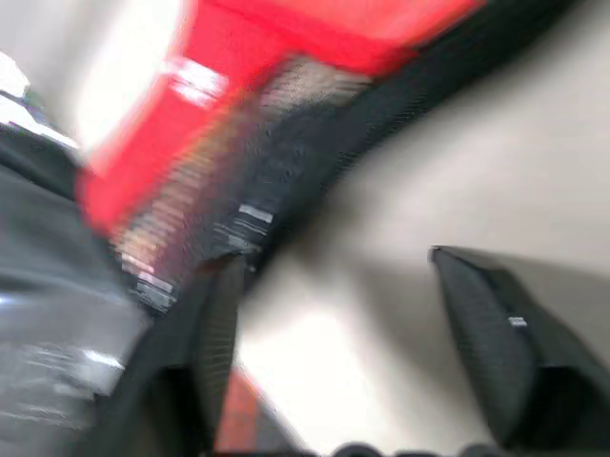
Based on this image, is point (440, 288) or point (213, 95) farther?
point (213, 95)

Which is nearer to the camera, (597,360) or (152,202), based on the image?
(597,360)

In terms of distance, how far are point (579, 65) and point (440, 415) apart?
0.098 metres

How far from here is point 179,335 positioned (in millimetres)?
66

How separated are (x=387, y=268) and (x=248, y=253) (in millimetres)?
42

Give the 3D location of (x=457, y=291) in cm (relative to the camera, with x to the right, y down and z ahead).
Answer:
(3.7, 1.5, 8.7)

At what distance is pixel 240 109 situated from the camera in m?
0.137

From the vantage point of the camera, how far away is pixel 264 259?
0.377 feet

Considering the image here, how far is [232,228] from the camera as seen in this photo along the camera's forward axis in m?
0.119

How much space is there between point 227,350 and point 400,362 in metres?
0.051

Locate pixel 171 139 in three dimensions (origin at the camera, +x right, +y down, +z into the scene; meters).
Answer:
(-0.054, -0.038, 0.158)

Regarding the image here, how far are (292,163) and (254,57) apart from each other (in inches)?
2.15

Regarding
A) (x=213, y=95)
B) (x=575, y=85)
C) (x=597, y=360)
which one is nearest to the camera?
(x=597, y=360)

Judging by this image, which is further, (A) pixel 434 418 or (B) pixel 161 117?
(B) pixel 161 117

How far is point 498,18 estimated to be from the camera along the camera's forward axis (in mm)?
99

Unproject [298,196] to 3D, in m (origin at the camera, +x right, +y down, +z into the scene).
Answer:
(0.000, -0.009, 0.107)

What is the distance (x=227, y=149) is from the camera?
0.431 feet

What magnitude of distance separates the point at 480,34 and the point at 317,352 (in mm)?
104

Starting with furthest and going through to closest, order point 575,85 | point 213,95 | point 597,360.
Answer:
1. point 213,95
2. point 575,85
3. point 597,360

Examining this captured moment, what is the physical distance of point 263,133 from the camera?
0.402ft

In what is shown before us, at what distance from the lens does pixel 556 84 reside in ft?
0.322

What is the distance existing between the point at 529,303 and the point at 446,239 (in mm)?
34

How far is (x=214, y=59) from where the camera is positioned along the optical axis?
0.150 m
